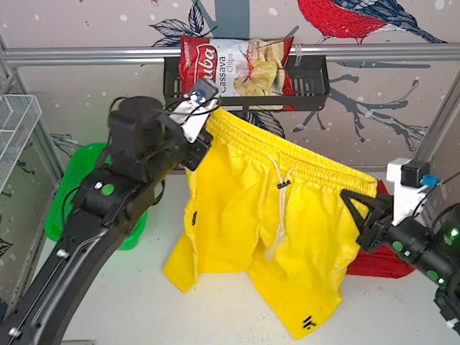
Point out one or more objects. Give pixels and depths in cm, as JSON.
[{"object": "white wire mesh basket", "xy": [8, 120], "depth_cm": 92.9}]
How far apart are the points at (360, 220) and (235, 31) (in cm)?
60.1
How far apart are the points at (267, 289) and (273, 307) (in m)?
0.06
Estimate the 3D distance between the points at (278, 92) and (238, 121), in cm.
30.0
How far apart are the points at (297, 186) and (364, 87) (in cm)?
54.6
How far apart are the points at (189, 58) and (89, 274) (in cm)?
62.3
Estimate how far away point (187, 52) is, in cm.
89.0
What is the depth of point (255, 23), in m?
0.93
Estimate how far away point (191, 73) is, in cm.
89.4
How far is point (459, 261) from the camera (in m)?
0.47
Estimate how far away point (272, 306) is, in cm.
92.9
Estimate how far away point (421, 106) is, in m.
1.09
